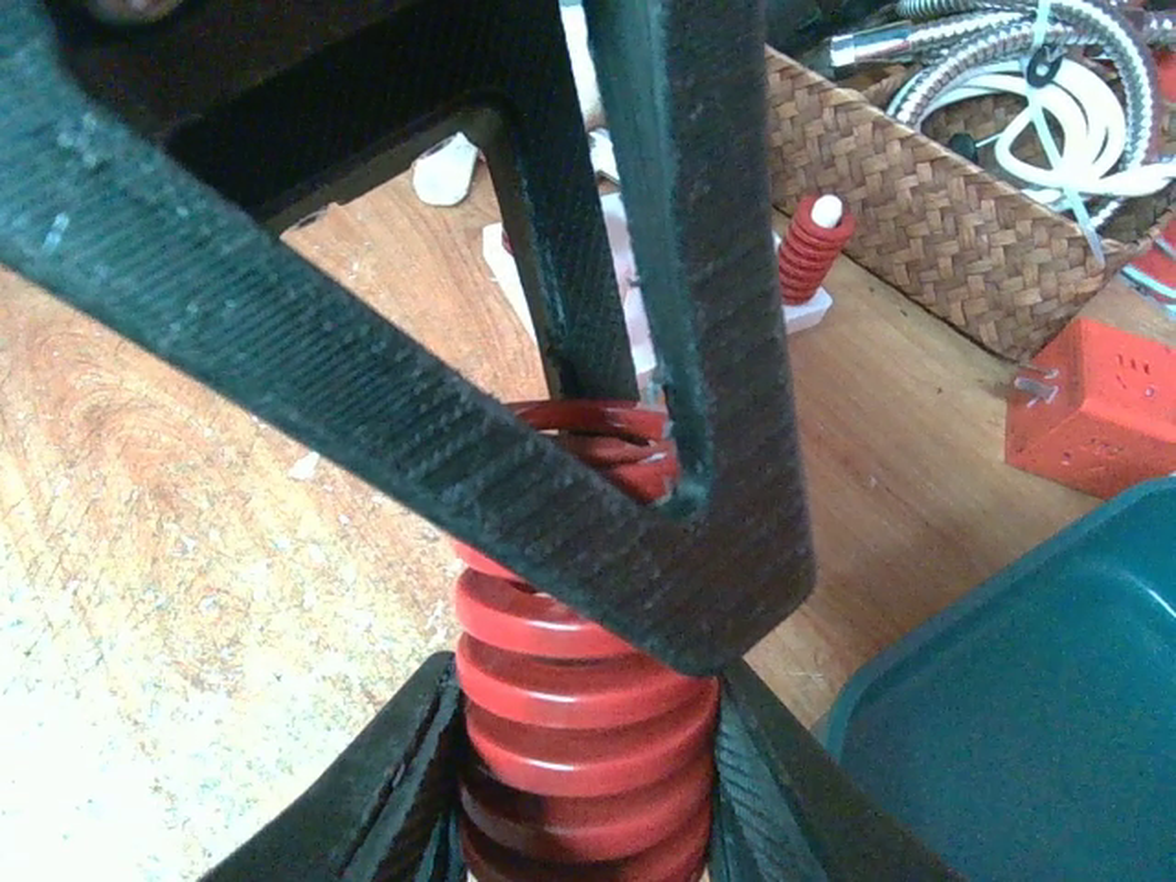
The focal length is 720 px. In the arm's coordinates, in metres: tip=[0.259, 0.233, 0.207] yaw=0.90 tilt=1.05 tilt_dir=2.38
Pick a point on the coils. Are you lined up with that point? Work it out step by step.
Coils: at (579, 717)
Spot straight below the gripper: (588, 683)
Offset right in the picture ≈ -0.004 m
Offset up in the picture ≈ -0.010 m
Picture right, in the arm's axes = (cos(yaw), sin(yaw)) = (cos(0.90), sin(0.90)) = (0.622, 0.783)
Picture up, in the arm's axes = (-sin(yaw), cos(yaw)) = (-0.783, 0.622)
Move = offset right · picture right + offset up · picture up = -0.004 · (0.622, 0.783) + (-0.010) · (-0.783, 0.622) = (0.005, -0.009) m
New position = tip + move = (0.259, 0.233) + (0.005, -0.009) = (0.264, 0.224) m
Length of the move = √(0.005² + (-0.009)²) = 0.010 m
Lined up (within 0.02 m)? 0.010 < 0.02, so yes
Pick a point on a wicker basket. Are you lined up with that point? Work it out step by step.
Wicker basket: at (956, 203)
Spot straight below the gripper: (588, 683)
Offset right in the picture ≈ 0.204 m
Offset up in the picture ≈ 0.273 m
Picture right, in the arm's axes = (cos(yaw), sin(yaw)) = (cos(0.90), sin(0.90)) = (0.622, 0.783)
Picture up, in the arm's axes = (-sin(yaw), cos(yaw)) = (-0.783, 0.622)
Move = offset right · picture right + offset up · picture up = 0.204 · (0.622, 0.783) + 0.273 · (-0.783, 0.622) = (-0.087, 0.330) m
New position = tip + move = (0.259, 0.233) + (-0.087, 0.330) = (0.172, 0.563) m
Length of the move = √((-0.087)² + 0.330²) = 0.341 m
Lined up (within 0.02 m)? 0.341 ≥ 0.02, so no
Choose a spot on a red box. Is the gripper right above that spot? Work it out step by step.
Red box: at (1103, 395)
Spot straight below the gripper: (588, 683)
Offset right in the picture ≈ 0.254 m
Offset up in the picture ≈ 0.168 m
Picture right, in the arm's axes = (cos(yaw), sin(yaw)) = (cos(0.90), sin(0.90)) = (0.622, 0.783)
Picture up, in the arm's axes = (-sin(yaw), cos(yaw)) = (-0.783, 0.622)
Move = offset right · picture right + offset up · picture up = 0.254 · (0.622, 0.783) + 0.168 · (-0.783, 0.622) = (0.026, 0.303) m
New position = tip + move = (0.259, 0.233) + (0.026, 0.303) = (0.285, 0.536) m
Length of the move = √(0.026² + 0.303²) = 0.304 m
Lined up (within 0.02 m)? 0.304 ≥ 0.02, so no
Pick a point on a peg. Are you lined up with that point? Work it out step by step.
Peg: at (827, 212)
Spot straight below the gripper: (588, 683)
Offset right in the picture ≈ 0.132 m
Offset up in the picture ≈ 0.254 m
Picture right, in the arm's axes = (cos(yaw), sin(yaw)) = (cos(0.90), sin(0.90)) = (0.622, 0.783)
Picture up, in the arm's axes = (-sin(yaw), cos(yaw)) = (-0.783, 0.622)
Move = offset right · picture right + offset up · picture up = 0.132 · (0.622, 0.783) + 0.254 · (-0.783, 0.622) = (-0.117, 0.261) m
New position = tip + move = (0.259, 0.233) + (-0.117, 0.261) = (0.142, 0.494) m
Length of the move = √((-0.117)² + 0.261²) = 0.286 m
Lined up (within 0.02 m)? 0.286 ≥ 0.02, so no
